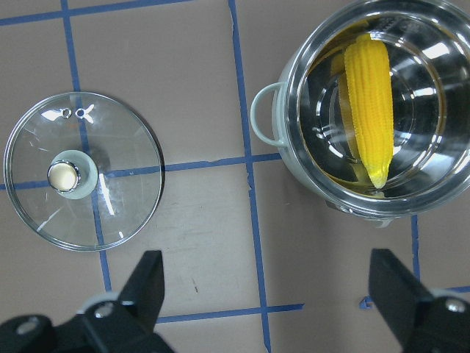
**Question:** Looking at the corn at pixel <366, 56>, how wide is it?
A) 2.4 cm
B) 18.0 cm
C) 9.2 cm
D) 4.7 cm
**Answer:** D) 4.7 cm

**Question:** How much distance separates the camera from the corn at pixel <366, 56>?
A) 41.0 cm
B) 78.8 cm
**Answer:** A) 41.0 cm

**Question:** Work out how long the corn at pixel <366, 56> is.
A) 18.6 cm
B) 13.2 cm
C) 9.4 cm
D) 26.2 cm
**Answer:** A) 18.6 cm

